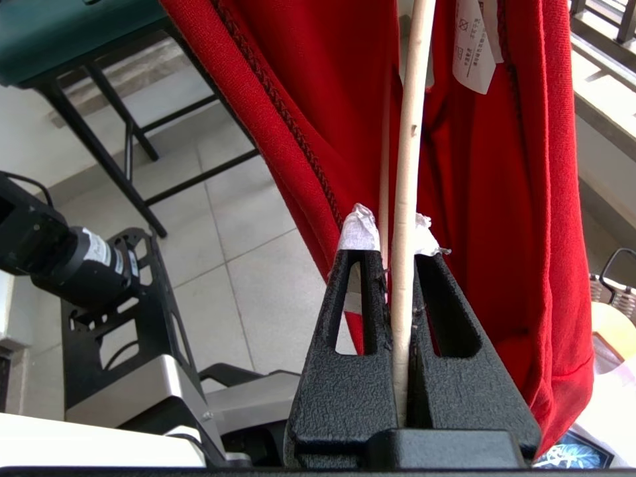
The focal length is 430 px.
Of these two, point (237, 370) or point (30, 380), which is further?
point (30, 380)

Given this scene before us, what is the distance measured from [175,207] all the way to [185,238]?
0.148m

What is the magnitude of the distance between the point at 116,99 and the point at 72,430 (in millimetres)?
1240

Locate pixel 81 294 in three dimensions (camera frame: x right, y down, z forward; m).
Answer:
(-0.291, 0.069, 0.551)

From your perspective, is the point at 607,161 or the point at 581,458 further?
the point at 607,161

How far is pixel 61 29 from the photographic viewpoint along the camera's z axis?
34.20 inches

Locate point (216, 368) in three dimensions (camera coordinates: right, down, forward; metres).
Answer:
(-0.181, 0.234, 0.789)

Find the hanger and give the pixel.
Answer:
[409,132]

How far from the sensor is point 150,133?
158.9 centimetres

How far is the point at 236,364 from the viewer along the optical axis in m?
1.033

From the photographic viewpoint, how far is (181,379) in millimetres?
498

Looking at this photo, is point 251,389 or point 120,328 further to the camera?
point 251,389

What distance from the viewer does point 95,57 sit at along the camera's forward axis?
0.943 m

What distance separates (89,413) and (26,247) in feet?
0.639

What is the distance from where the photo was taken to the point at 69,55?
0.907m

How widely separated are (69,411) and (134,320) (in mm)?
119

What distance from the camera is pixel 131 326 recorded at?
58.5cm

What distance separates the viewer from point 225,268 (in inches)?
47.60
